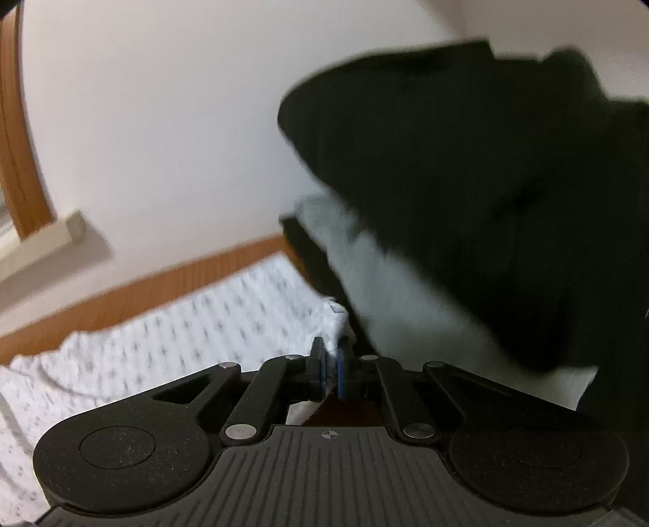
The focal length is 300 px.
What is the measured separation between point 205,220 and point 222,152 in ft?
0.266

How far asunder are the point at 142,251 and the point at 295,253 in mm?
191

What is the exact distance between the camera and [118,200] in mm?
279

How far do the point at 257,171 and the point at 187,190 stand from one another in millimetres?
83

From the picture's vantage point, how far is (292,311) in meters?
0.226

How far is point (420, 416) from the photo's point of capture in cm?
6.6

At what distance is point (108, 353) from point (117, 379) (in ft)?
0.114

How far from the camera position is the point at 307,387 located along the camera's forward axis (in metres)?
0.095

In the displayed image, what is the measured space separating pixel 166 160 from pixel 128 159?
0.155 ft

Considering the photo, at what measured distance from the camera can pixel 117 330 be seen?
0.728ft

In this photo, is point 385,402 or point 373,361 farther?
point 373,361

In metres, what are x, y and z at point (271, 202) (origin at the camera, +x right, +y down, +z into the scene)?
(-0.072, -0.085, 0.346)

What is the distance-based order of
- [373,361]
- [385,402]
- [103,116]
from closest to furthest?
[385,402]
[373,361]
[103,116]

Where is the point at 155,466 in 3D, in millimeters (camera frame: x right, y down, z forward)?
(-35, 38, 44)

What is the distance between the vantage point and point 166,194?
299mm

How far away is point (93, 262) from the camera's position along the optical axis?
0.294 metres

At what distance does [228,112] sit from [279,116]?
5.6cm

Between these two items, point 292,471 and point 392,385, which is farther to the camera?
point 392,385

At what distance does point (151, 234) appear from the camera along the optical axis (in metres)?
0.310

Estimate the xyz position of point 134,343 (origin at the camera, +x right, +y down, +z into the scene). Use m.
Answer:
(-0.163, 0.056, 0.209)

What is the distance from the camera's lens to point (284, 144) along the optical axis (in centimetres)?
32.0

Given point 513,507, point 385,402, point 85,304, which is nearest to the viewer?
point 513,507

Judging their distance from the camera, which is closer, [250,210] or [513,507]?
[513,507]
